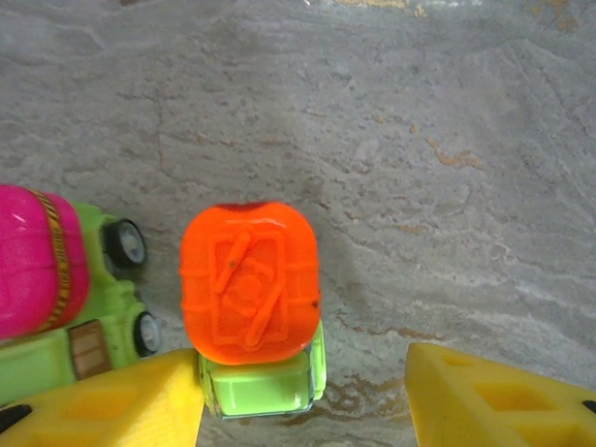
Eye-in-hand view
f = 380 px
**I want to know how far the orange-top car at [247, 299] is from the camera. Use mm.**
Approx. 64 mm.

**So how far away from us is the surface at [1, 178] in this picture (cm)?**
Approx. 10.2 cm.

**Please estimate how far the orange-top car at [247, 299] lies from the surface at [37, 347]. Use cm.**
Approx. 4.3 cm.

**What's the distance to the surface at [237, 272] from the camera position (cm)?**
Approx. 6.5 cm.

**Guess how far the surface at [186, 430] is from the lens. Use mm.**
Approx. 82 mm.

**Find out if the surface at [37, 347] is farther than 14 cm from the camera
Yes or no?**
No.

